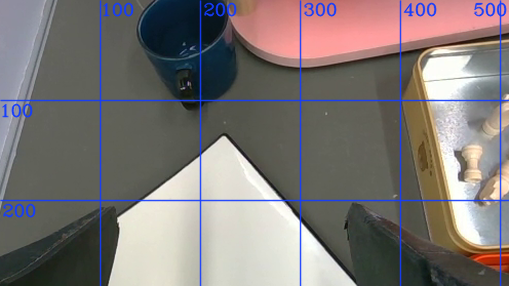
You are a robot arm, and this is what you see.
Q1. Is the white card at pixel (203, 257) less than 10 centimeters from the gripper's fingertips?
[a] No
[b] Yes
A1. a

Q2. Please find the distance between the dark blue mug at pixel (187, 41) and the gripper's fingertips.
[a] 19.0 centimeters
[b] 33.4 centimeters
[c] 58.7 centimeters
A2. b

